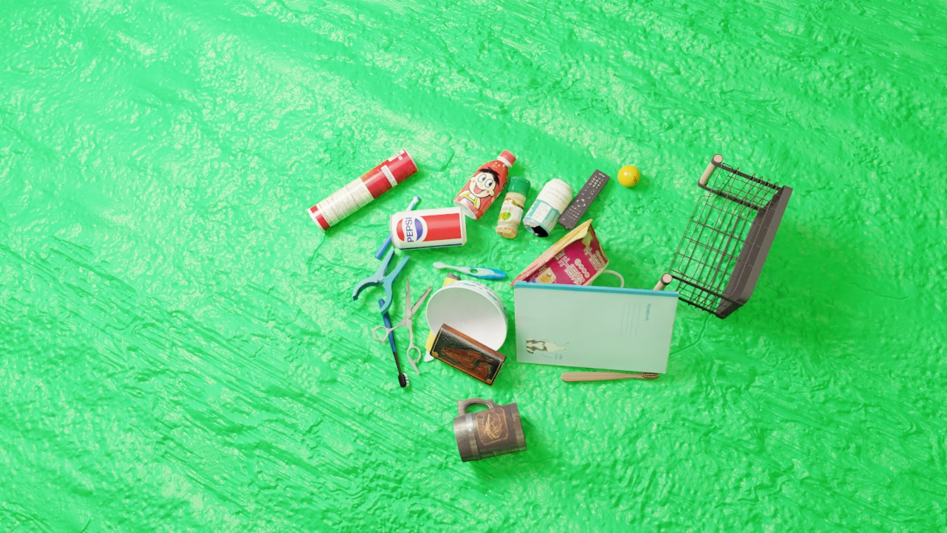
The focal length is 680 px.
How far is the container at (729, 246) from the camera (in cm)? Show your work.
Edges: (750, 174), (698, 308)
True size parallel to the image plane: about 23.9 cm
Size in the image = sqrt((750 - 698)^2 + (308 - 174)^2) = 144 px
Depth = focal length * true size / size in the image = 680 * 23.9 / 144 = 112.9 cm
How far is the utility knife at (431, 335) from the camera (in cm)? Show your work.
Edges: (454, 273), (425, 361)
True size parallel to the image plane: about 16.5 cm
Size in the image = sqrt((454 - 425)^2 + (361 - 273)^2) = 93 px
Depth = focal length * true size / size in the image = 680 * 16.5 / 93 = 120.6 cm
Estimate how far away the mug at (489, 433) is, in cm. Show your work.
Edges: (454, 431), (523, 431)
True size parallel to the image plane: about 11.5 cm
Size in the image = 523 - 454 = 69 px
Depth = focal length * true size / size in the image = 680 * 11.5 / 69 = 113.3 cm
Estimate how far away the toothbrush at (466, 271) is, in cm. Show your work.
Edges: (433, 266), (506, 276)
True size parallel to the image plane: about 13.4 cm
Size in the image = sqrt((506 - 433)^2 + (276 - 266)^2) = 74 px
Depth = focal length * true size / size in the image = 680 * 13.4 / 74 = 123.1 cm
